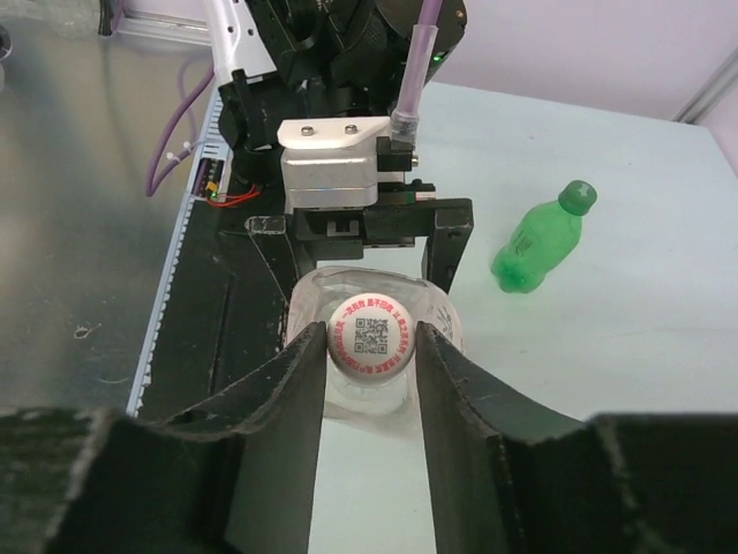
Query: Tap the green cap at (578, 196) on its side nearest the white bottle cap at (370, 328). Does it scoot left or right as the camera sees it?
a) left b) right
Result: b
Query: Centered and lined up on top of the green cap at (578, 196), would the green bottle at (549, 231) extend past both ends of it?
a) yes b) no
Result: a
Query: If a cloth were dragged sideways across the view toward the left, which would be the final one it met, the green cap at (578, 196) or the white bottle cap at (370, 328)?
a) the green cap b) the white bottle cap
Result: b
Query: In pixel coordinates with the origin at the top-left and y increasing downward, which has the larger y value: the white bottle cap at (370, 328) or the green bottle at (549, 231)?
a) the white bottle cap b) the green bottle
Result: a
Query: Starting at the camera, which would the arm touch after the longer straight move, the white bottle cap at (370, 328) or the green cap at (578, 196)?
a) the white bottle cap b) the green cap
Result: b
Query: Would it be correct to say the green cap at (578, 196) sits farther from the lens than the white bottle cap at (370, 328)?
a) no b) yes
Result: b
